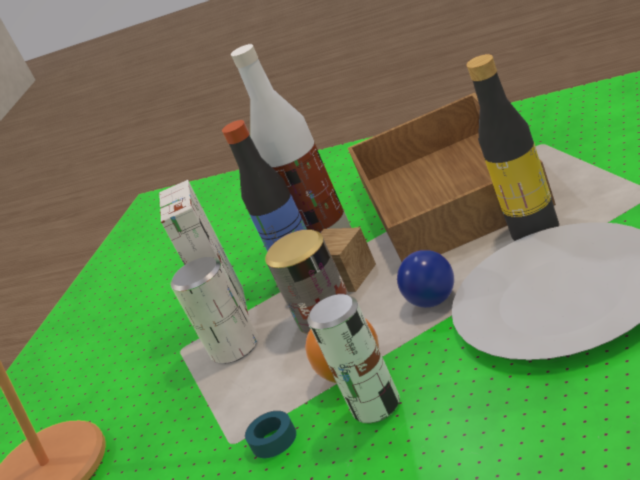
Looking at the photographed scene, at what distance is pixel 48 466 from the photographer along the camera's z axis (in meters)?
1.138

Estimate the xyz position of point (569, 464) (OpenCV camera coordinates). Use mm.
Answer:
(219, 197, 861)

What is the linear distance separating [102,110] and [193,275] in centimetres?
384.8

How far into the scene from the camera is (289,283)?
114.8 cm

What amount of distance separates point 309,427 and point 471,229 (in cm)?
34.5

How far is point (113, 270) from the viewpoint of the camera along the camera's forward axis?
1.574 meters

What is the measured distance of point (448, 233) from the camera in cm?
122.3

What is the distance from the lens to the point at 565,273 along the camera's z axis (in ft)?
3.586

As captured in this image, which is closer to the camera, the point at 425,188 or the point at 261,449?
the point at 261,449

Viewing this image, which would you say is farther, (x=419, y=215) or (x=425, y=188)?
(x=425, y=188)

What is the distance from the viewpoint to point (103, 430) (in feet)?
3.909

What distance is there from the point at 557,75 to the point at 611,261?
7.187ft

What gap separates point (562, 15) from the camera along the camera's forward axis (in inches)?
140.56

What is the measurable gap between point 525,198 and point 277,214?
0.314 meters

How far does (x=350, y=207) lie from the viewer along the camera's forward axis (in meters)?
1.441

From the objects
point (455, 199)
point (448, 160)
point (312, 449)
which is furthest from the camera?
point (448, 160)

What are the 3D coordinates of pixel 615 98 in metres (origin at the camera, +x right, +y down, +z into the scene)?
(0.426, -0.204, 1.411)
